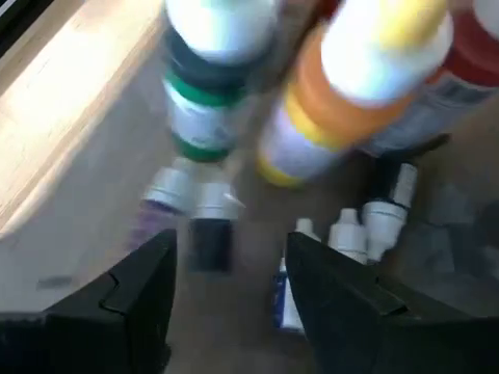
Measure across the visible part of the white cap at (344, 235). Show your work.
Physical span ≈ 1.5 cm
Endpoints: (330, 235), (365, 235)
Span in pixels = 365 - 330 = 35 px
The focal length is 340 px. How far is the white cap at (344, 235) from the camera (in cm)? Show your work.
Depth = focal length · physical span / span in pixels = 340 · 1.5 / 35 = 14.6 cm
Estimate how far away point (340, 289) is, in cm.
7.3
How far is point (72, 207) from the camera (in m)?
0.196
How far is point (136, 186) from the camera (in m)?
0.194
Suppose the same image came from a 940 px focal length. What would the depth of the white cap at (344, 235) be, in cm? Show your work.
Depth = focal length · physical span / span in pixels = 940 · 1.5 / 35 = 40.3 cm
